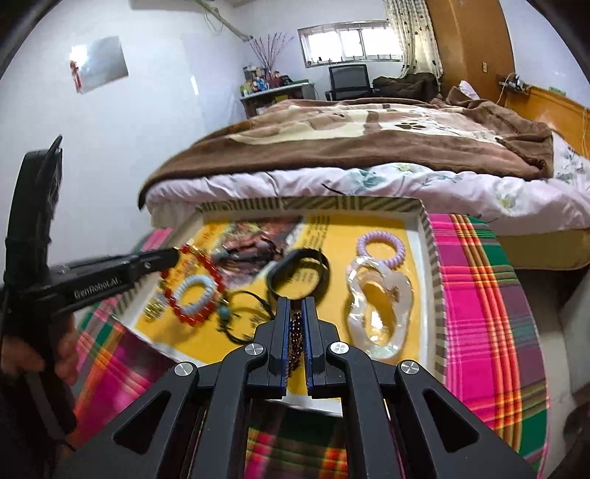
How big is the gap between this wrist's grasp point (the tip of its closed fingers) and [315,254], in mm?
104

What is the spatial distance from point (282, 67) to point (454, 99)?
75.99 inches

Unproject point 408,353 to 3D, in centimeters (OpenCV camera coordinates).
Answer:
(8.8, 8.1, 14.4)

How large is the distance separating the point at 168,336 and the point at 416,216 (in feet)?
1.013

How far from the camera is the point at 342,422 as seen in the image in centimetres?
12.0

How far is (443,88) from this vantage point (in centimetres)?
150.4

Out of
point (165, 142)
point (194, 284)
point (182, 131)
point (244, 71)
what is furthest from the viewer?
point (244, 71)

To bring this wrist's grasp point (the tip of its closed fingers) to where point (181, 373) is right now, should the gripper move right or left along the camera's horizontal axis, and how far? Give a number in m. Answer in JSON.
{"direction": "left", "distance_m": 0.038}

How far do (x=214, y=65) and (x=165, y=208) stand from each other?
191.7 centimetres

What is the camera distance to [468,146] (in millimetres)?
556

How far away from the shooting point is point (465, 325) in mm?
145

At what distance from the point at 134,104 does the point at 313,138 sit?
1284 millimetres

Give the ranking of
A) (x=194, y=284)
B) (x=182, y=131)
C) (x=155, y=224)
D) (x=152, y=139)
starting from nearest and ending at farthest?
(x=194, y=284), (x=155, y=224), (x=152, y=139), (x=182, y=131)

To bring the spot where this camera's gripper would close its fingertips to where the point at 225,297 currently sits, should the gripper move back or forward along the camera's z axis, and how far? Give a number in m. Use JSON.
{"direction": "forward", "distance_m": 0.087}

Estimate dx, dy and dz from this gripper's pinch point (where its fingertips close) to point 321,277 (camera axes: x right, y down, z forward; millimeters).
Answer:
(24, -10, 71)

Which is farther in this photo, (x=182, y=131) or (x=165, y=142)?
(x=182, y=131)

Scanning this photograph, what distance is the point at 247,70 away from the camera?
2.049 meters

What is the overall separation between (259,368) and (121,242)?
58.50 inches

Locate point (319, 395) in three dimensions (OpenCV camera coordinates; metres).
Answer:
(0.009, 0.051, 0.066)

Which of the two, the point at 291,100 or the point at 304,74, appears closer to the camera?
the point at 291,100

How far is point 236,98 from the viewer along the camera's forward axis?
6.641 feet

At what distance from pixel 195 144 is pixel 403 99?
4.966ft

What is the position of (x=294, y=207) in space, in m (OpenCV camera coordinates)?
(0.001, -0.054, 0.300)

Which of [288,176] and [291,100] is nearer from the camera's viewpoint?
[288,176]

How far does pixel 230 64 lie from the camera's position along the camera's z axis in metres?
1.806

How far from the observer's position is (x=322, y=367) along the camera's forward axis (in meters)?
0.071

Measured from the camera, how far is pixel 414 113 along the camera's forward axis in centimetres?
101.2
